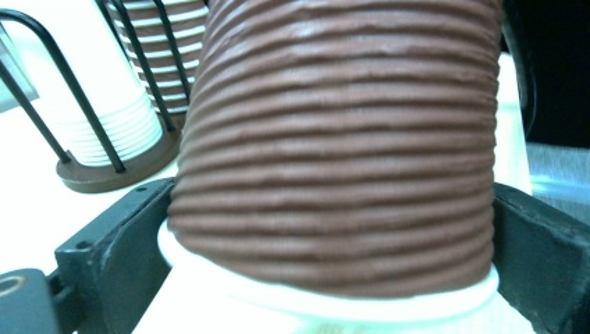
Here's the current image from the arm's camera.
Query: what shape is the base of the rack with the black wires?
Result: round, like a disc
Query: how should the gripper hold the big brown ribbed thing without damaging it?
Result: squeeze it gently from both sides so the thin wall doesn't get crushed.
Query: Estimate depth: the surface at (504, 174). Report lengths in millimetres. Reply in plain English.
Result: Roughly 204 millimeters.
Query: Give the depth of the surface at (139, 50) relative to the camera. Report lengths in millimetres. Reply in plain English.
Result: About 241 millimeters from the camera.
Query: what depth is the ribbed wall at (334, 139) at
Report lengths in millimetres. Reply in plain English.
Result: I'd estimate 49 millimeters.
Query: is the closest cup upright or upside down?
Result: upside down, rim at the bottom
